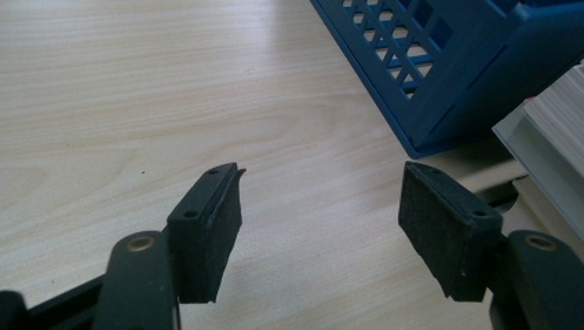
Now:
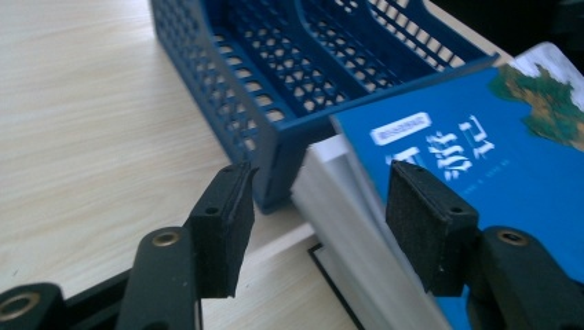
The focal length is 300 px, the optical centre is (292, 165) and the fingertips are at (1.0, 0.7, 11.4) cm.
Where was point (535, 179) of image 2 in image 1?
out of view
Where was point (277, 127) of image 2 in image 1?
[519, 14]
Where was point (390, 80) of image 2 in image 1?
out of view
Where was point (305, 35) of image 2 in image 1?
out of view
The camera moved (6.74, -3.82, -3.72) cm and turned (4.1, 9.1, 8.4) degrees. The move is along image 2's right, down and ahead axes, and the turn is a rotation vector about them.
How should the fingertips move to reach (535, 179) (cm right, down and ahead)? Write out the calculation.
Same point in image 1: out of view, so can't triangulate
Depth ≈ 17.4 cm
Right of the camera = (x − centre x) × depth ÷ focal length = (535 − 292) × 17.4 ÷ 300 = 14.1 cm
Down from the camera = (y − centre y) × depth ÷ focal length = (179 − 165) × 17.4 ÷ 300 = 0.8 cm
From the fingertips = (right, down, depth) − fingertips = (14.1, 0.8, 17.4) − (1.0, 0.7, 11.4) = (13.1, 0.1, 6.0) cm
Between the fingers? no
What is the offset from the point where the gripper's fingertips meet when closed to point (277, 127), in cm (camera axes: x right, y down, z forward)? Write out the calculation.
Same point in image 1: (519, 14)
Lens distortion: small
Corrected for the turn = (519, 14) rotated by (-4.1, -9.1, -8.4) degrees = (427, 28)
Disparity in x = 427 − 277 = 150 px
Pixels from centre = 427 − 292 = 135 px
Depth = (focal length × move right − pixels from centre × move ahead) ÷ disparity = (300 × 6.74 − 135 × (-3.72)) ÷ 150 = (2022 − (-502.2)) ÷ 150 = 2524.2 ÷ 150 = 16.8 cm
Right of the camera = (x − centre x) × depth ÷ focal length = (277 − 292) × 16.8 ÷ 300 = -0.8 cm
Down from the camera = (y − centre y) × depth ÷ focal length = (127 − 165) × 16.8 ÷ 300 = -2.1 cm
From the fingertips = (right, down, depth) − fingertips = (-0.8, -2.1, 16.8) − (1.0, 0.7, 11.4) = (-1.8, -2.8, 5.4) cm
Between the fingers? no
